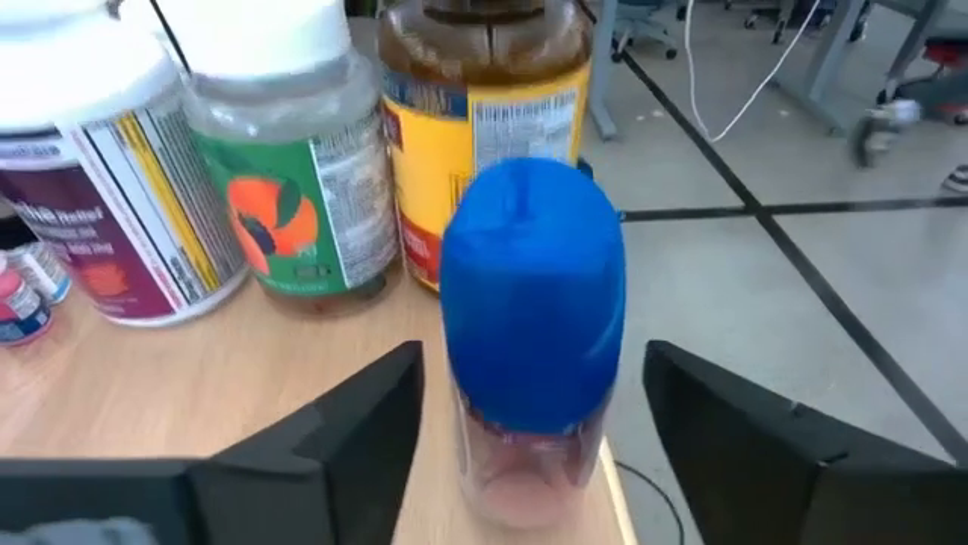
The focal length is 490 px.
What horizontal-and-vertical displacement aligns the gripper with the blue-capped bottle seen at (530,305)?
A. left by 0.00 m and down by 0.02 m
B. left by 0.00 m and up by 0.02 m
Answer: B
